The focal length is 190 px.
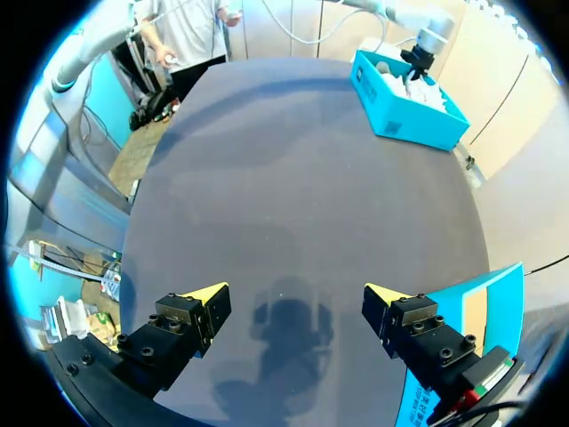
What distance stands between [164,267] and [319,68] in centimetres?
86.3

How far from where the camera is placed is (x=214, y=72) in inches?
23.73

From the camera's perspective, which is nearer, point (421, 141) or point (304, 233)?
point (304, 233)

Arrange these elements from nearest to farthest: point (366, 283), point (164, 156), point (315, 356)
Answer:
point (315, 356)
point (366, 283)
point (164, 156)

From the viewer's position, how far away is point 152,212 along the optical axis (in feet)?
1.132

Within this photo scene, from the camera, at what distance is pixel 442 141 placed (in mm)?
414

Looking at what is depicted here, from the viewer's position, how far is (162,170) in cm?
38.9

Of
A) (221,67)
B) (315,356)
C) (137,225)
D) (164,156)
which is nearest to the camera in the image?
(315,356)

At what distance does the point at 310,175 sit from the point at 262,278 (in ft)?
0.739

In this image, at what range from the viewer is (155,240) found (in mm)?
321

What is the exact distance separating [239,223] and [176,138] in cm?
36.2

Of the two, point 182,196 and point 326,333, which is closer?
point 326,333

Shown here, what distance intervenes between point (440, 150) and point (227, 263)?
67.1 centimetres

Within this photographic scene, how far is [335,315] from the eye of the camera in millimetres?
284

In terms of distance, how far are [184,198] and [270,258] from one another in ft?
0.772

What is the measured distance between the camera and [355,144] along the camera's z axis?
423 millimetres

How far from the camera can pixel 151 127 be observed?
1560mm

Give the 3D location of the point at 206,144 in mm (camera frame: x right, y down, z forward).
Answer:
(-235, -192, 418)

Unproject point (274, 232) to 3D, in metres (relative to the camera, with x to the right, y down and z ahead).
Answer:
(-0.042, 0.025, 0.337)

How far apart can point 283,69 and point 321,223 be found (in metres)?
0.667

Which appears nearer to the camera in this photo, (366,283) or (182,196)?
(366,283)

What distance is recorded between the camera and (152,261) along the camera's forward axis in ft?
0.995

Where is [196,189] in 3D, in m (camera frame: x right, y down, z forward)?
(-0.221, -0.064, 0.367)
